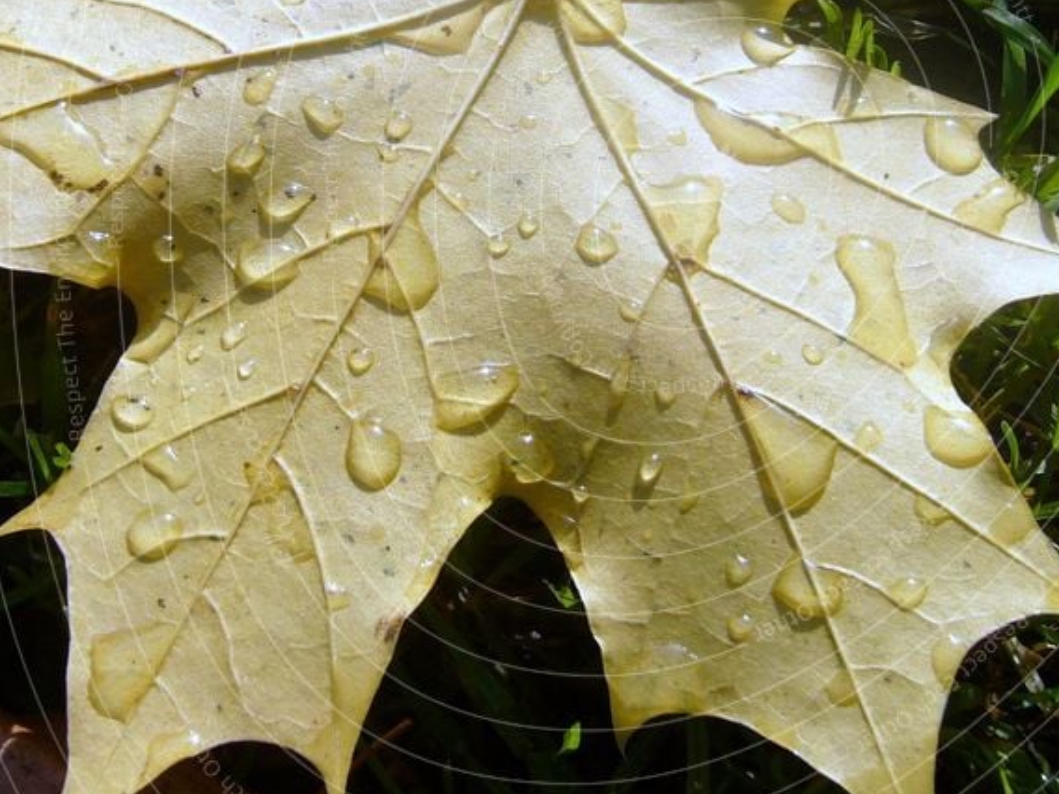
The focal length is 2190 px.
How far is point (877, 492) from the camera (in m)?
0.225
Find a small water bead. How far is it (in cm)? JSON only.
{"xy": [877, 299], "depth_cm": 22.8}
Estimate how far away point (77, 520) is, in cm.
22.7
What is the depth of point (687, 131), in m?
0.230
